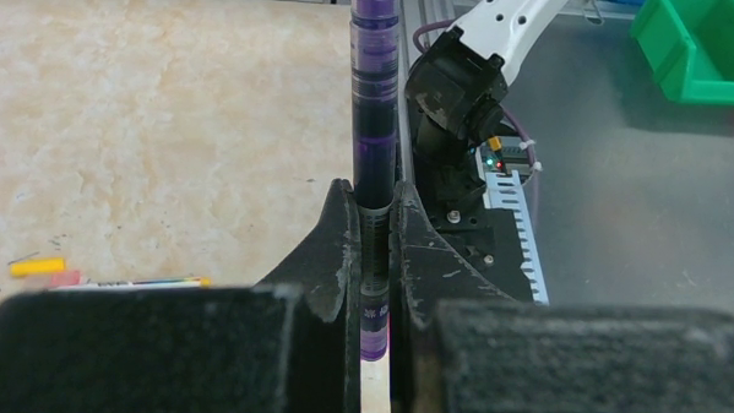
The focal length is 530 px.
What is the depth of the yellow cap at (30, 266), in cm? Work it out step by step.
Real size ≈ 4.4 cm
Edges: (9, 269), (65, 263)
Apparent size = √((65 - 9)² + (269 - 263)²) = 56 px
Depth = focal length · real size / apparent size = 530 · 4.4 / 56 = 41.6 cm
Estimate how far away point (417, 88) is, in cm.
47.4
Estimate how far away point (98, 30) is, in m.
0.633
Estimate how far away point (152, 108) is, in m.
0.573
